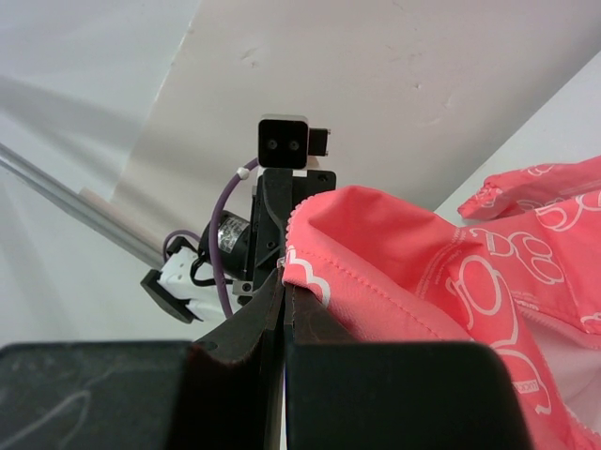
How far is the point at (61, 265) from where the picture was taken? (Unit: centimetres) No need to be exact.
82 centimetres
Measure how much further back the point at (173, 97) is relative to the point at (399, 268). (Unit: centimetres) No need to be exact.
49 centimetres
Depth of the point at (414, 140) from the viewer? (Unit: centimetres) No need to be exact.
67 centimetres
